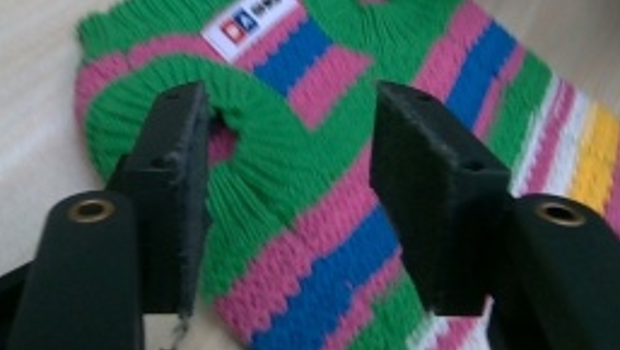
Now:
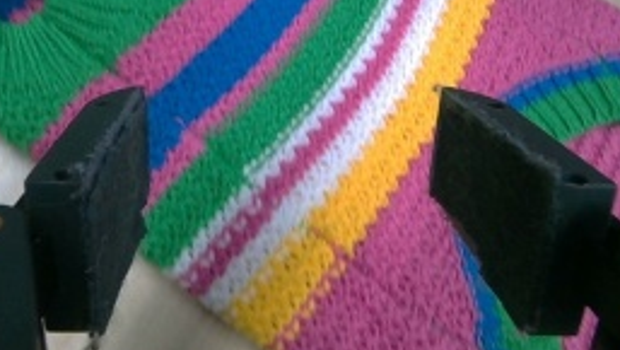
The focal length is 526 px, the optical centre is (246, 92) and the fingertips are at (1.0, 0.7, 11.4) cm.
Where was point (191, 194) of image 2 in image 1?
out of view
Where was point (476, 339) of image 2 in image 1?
out of view
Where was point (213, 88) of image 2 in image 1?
[378, 253]
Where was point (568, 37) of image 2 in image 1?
out of view
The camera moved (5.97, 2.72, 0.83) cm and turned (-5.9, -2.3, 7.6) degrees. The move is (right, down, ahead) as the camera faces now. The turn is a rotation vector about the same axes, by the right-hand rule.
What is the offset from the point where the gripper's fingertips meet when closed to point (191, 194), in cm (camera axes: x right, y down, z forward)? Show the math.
Match in image 1: out of view, so can't triangulate
Estimated depth ~ 13.8 cm
Right of the camera = (x - centre x) * depth / focal length = (191 - 246) * 13.8 / 526 = -1.4 cm
Down from the camera = (y - centre y) * depth / focal length = (194 - 92) * 13.8 / 526 = 2.7 cm
From the fingertips = (right, down, depth) - fingertips = (-1.4, 2.7, 13.8) - (1.0, 0.7, 11.4) = (-2.4, 2.0, 2.4) cm
If I closed now, would that point be between the fingertips? no
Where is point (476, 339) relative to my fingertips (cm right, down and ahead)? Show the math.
Match in image 1: out of view, so can't triangulate
Estimated depth ~ 13.2 cm
Right of the camera = (x - centre x) * depth / focal length = (476 - 246) * 13.2 / 526 = 5.8 cm
Down from the camera = (y - centre y) * depth / focal length = (339 - 92) * 13.2 / 526 = 6.2 cm
From the fingertips = (right, down, depth) - fingertips = (5.8, 6.2, 13.2) - (1.0, 0.7, 11.4) = (4.8, 5.5, 1.8) cm
If I closed now, would that point be between the fingertips? no
